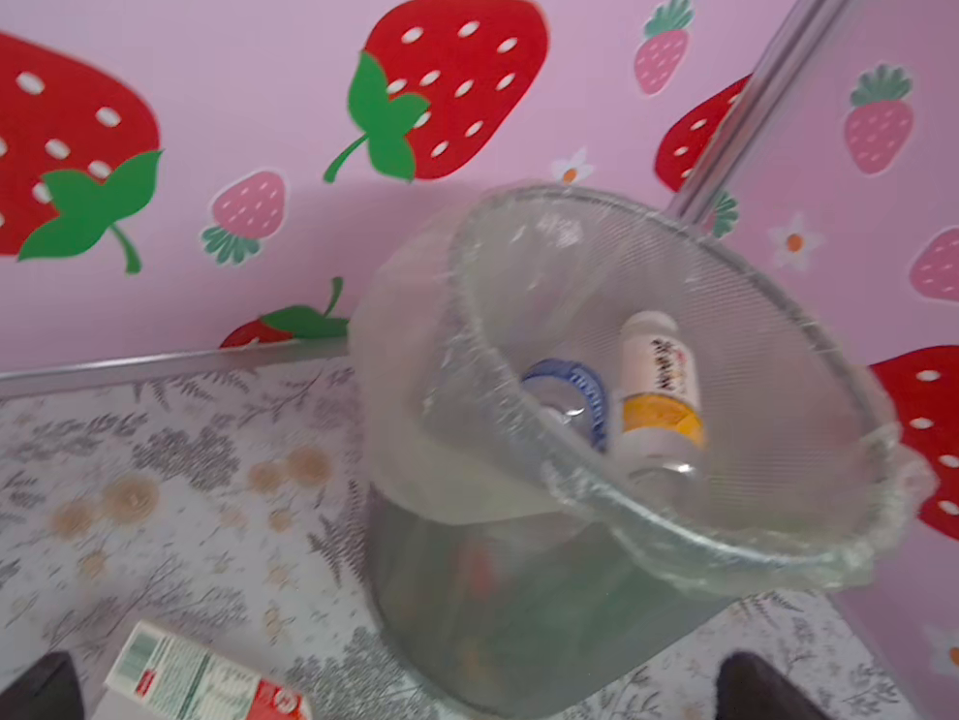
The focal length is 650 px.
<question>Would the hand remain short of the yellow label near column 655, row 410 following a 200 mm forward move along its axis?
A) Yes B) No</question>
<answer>A</answer>
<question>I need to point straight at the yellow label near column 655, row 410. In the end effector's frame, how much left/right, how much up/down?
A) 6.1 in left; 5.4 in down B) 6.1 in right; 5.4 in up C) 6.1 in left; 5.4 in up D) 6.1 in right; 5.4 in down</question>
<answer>D</answer>
